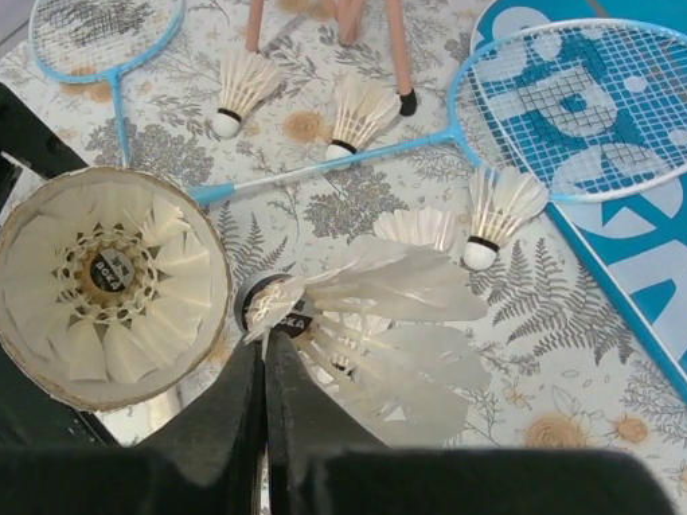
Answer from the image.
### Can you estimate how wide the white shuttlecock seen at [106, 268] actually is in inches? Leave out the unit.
2.5

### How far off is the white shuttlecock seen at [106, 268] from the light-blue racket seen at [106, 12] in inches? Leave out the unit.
25.5

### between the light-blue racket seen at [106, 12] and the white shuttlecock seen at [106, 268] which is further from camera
light-blue racket

